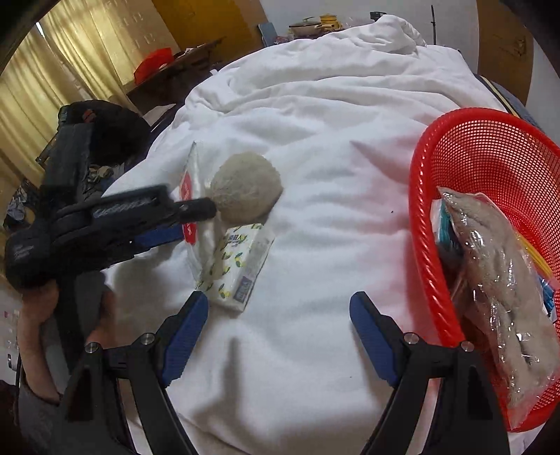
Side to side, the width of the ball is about 6 centimeters.
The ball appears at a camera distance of 19 centimeters.
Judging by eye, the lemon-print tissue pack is 17 centimeters from the camera.
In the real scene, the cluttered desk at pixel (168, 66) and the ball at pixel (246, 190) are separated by 181 centimeters, point to point.
